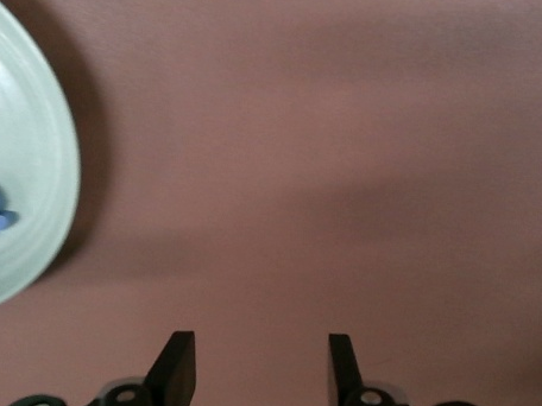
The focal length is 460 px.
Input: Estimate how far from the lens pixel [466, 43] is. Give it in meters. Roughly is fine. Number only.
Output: 0.25
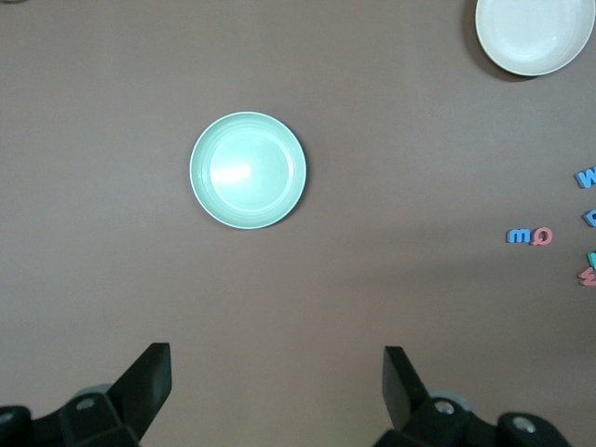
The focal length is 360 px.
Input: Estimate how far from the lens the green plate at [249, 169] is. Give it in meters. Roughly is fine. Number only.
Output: 0.64
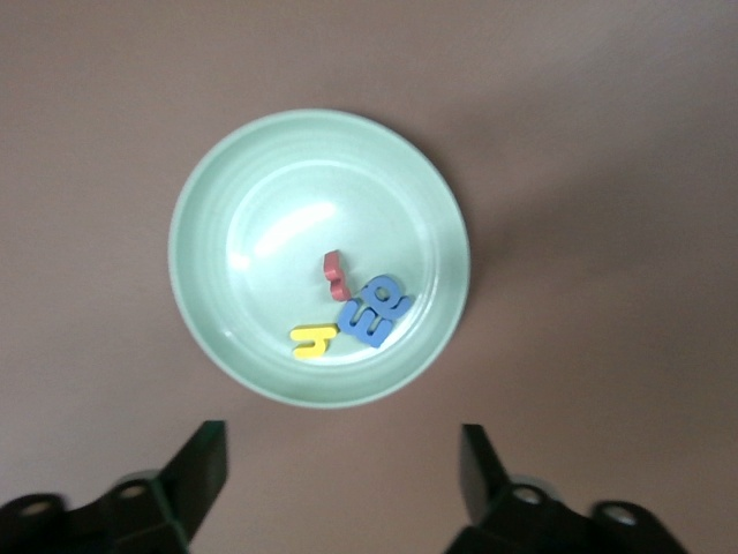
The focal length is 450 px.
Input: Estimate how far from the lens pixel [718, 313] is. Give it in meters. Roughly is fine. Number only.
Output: 0.31
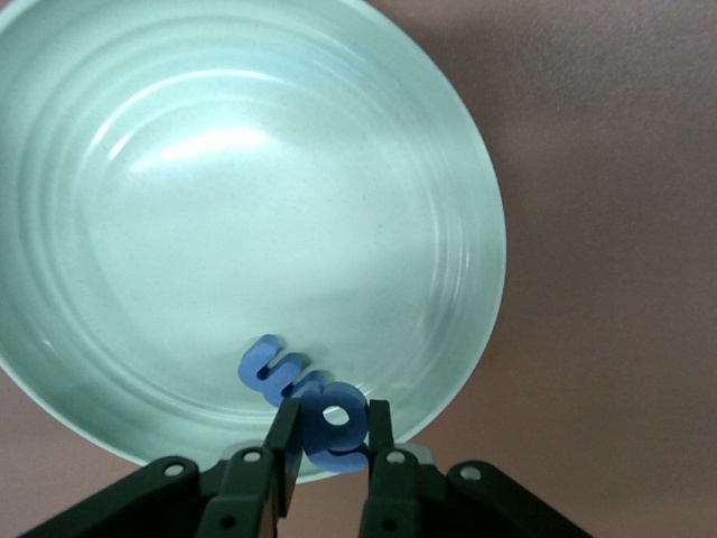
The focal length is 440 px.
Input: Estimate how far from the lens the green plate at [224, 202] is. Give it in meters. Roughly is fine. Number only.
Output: 0.17
